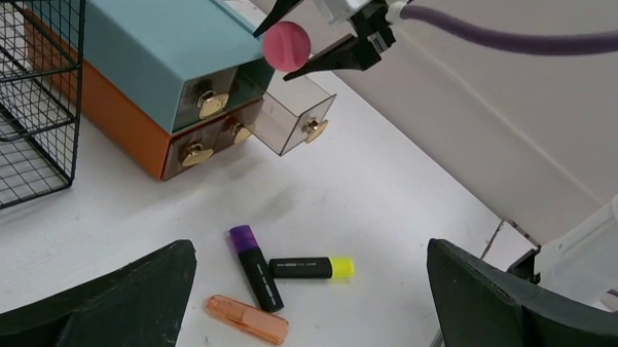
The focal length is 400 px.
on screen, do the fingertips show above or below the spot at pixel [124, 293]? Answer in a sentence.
In the photo, the fingertips are above the spot at pixel [124, 293].
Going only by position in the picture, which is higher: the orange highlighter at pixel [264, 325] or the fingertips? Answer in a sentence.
The fingertips are higher in the picture.
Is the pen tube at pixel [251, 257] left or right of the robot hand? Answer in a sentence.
Relative to the end effector, the pen tube at pixel [251, 257] falls on the left.
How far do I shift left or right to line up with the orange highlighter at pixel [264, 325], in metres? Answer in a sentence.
In the left-right direction, the orange highlighter at pixel [264, 325] is displaced from the claw by 0.053 metres to the left.
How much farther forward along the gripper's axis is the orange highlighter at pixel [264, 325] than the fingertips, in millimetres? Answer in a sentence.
For the fingertips to be even with the orange highlighter at pixel [264, 325], the arm must advance 76 millimetres.
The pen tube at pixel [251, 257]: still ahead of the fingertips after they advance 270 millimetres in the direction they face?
no
